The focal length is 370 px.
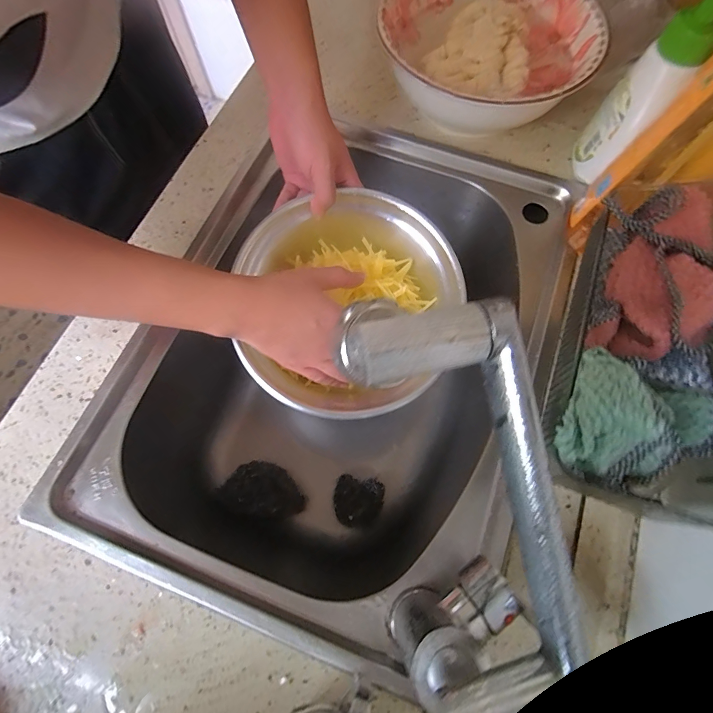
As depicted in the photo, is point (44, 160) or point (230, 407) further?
point (230, 407)

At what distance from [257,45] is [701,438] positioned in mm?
496

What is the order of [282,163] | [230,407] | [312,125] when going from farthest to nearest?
1. [230,407]
2. [282,163]
3. [312,125]

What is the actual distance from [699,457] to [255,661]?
356 millimetres

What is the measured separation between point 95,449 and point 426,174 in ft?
1.587

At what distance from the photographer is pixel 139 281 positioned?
29.2cm

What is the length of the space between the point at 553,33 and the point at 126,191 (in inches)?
22.22

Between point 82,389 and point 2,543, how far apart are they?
0.466 ft

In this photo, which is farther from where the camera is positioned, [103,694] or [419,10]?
[419,10]

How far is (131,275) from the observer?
29.1 centimetres

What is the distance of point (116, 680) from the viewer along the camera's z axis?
11.16 inches

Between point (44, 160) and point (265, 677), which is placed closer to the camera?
point (265, 677)

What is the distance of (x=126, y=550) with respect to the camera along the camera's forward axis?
312 mm

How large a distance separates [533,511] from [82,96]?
0.551 meters

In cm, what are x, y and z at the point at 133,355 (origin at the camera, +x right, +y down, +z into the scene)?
(-22.3, -0.1, 37.5)

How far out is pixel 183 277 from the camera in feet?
1.007

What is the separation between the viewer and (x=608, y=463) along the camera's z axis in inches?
8.65

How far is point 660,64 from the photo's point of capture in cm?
35.2

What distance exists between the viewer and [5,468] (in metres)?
0.340

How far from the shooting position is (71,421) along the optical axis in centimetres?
35.5

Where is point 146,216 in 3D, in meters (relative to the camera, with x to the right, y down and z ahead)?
(-0.245, -0.163, 0.444)

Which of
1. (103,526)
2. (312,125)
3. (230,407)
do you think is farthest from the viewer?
(230,407)

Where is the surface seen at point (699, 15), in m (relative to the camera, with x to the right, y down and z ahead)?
(0.292, -0.289, 0.322)
